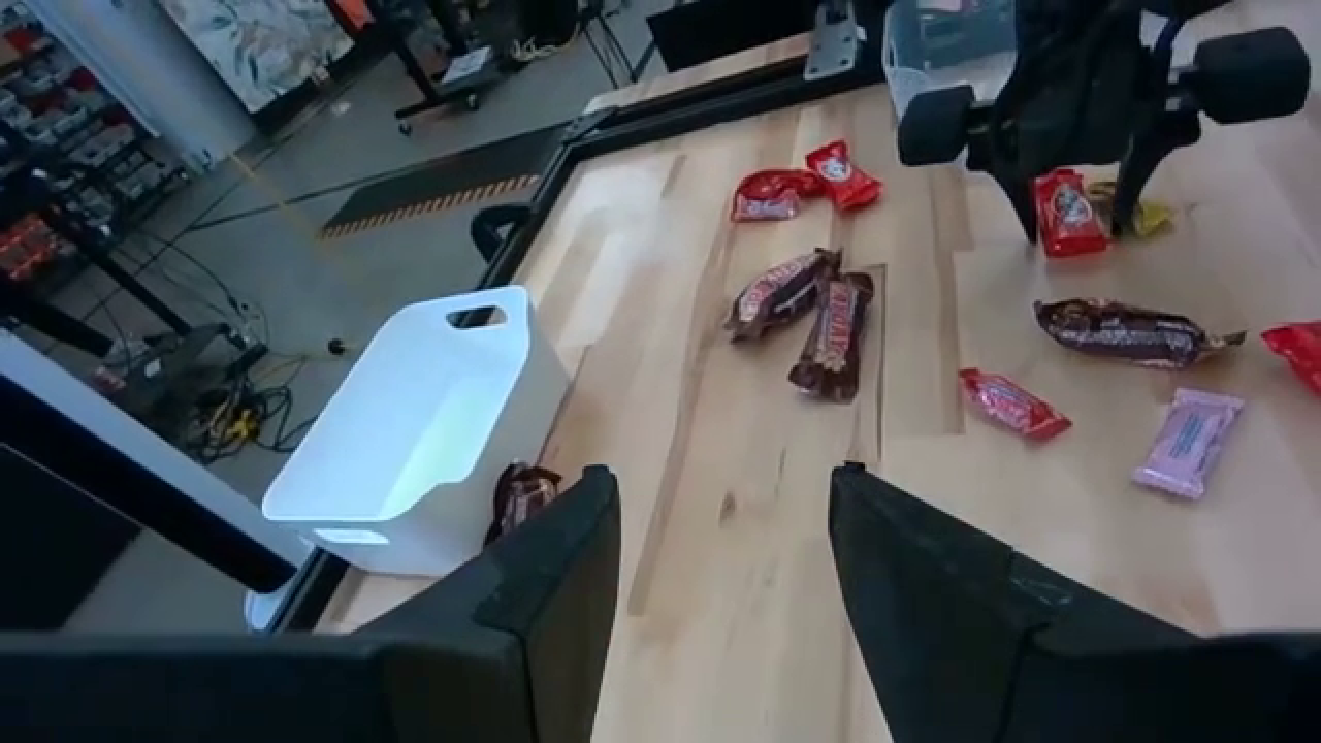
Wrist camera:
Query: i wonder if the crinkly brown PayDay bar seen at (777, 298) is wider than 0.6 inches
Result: Yep.
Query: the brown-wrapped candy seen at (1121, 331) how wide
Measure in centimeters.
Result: About 3 centimeters.
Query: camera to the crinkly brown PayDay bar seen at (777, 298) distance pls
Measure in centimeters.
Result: About 45 centimeters.
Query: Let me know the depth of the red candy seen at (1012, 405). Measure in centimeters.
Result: About 34 centimeters.
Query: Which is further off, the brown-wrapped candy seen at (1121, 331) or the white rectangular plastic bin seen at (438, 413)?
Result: The white rectangular plastic bin.
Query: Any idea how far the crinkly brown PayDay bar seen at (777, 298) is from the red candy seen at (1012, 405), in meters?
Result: About 0.17 meters.
